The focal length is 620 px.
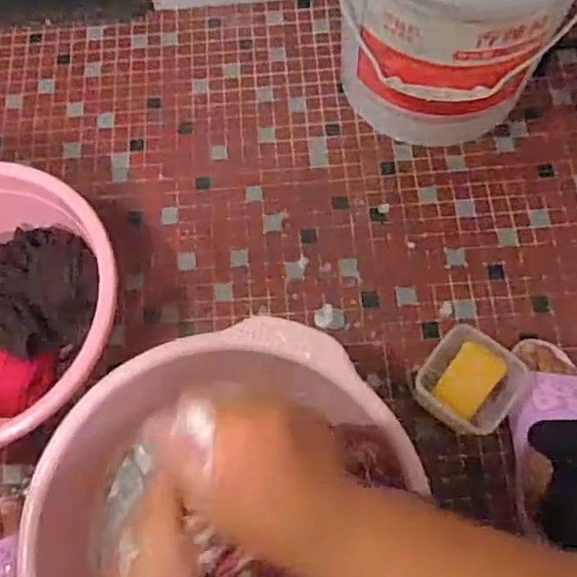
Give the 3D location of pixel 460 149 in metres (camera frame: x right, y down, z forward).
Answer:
(0.246, -0.201, 0.904)

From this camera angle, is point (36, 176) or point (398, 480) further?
point (36, 176)

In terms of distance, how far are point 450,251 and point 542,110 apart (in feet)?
0.831

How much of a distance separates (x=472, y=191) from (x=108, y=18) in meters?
0.632

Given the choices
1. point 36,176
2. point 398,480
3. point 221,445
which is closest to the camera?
point 221,445

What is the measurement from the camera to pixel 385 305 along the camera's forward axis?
0.833 m

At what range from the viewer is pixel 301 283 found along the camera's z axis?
84.9 cm

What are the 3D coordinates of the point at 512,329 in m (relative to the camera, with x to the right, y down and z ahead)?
(0.292, 0.052, 0.826)

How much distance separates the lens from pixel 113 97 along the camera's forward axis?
0.960m

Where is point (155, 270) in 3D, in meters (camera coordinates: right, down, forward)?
(-0.184, -0.026, 0.854)

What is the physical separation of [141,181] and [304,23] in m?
0.367

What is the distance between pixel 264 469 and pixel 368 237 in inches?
23.07

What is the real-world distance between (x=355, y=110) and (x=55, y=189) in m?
0.446

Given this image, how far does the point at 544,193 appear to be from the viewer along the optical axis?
873 mm

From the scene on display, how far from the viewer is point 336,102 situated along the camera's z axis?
93.4cm

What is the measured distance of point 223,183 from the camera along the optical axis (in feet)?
2.964

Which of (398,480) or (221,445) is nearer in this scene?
(221,445)

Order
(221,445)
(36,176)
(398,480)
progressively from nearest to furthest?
(221,445), (398,480), (36,176)

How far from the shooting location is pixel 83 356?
2.230 ft

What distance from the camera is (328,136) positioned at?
0.924 metres

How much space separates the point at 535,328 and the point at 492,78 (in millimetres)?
321

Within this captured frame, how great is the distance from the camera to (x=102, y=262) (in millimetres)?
710
